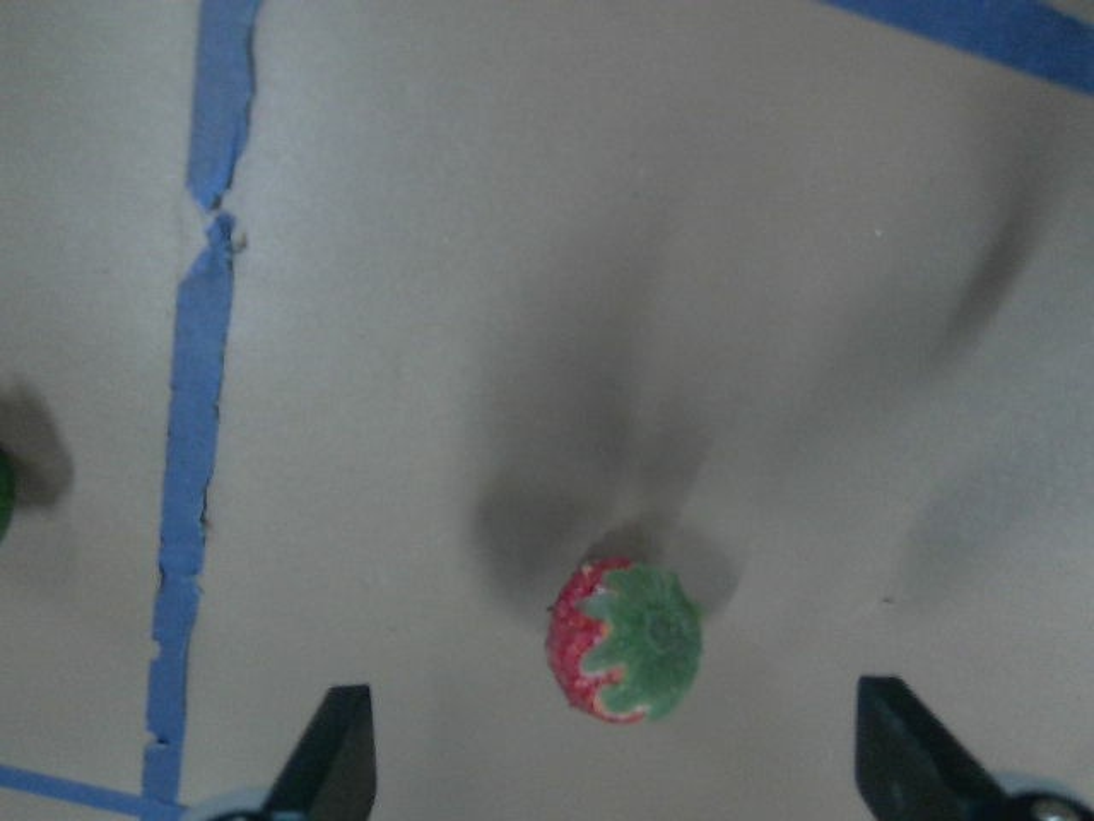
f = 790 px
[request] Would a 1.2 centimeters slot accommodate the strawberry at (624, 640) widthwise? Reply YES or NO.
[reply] NO
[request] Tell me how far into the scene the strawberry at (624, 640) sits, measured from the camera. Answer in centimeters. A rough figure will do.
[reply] 15
